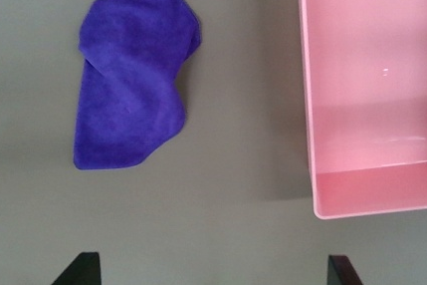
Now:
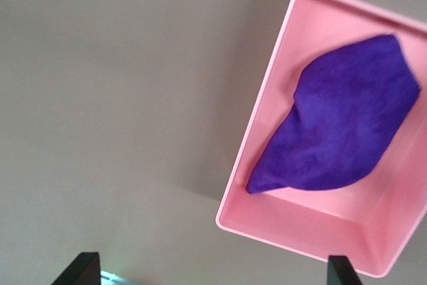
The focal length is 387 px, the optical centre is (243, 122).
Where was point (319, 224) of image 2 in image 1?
[410, 177]
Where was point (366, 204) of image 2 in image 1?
out of view
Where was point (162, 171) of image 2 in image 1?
[241, 193]
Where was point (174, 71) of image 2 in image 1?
[214, 94]
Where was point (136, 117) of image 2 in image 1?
[197, 152]
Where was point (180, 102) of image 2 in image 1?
[231, 120]
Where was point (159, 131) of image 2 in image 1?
[223, 156]
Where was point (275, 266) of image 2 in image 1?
[383, 237]
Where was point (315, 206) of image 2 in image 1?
[397, 162]
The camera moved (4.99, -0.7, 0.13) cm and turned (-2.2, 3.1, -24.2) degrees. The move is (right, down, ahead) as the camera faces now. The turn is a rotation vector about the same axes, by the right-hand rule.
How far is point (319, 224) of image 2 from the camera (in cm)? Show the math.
Same point in image 1: (410, 177)
Lens distortion: small
Corrected for the turn = (410, 177) rotated by (2.2, -3.1, 24.2) degrees = (352, 219)
Disparity in x = 352 - 319 = 33 px
Pixels from centre = 352 - 243 = 109 px
Depth = (focal length × move right - pixels from centre × move ahead) / disparity = (387 × 4.99 - 109 × 0.13) / 33 = (1931.13 - 14.17) / 33 = 1916.96 / 33 = 58.1 cm
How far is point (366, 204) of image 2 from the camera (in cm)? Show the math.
Same point in image 1: out of view, so can't triangulate
Estimated depth ≈ 58.4 cm
